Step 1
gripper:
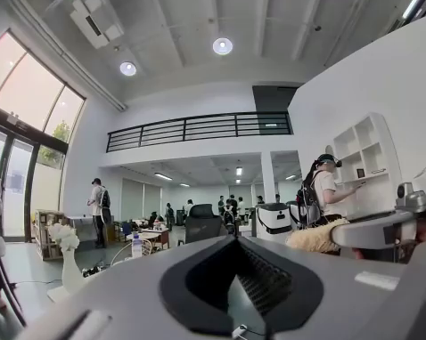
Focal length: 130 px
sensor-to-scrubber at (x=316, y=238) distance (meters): 0.13
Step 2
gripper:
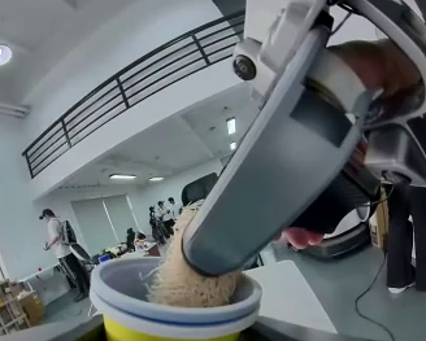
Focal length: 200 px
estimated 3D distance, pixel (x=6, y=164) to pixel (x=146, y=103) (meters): 3.55
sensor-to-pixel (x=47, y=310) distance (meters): 2.04
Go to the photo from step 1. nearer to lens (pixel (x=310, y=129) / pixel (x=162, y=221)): pixel (x=310, y=129)
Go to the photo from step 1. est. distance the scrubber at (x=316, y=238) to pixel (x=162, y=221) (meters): 7.30
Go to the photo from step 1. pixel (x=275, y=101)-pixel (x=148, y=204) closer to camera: pixel (x=275, y=101)
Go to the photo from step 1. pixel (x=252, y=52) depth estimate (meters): 3.78
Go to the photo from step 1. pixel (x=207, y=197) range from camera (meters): 6.68
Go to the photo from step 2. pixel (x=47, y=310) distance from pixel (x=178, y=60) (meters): 4.98
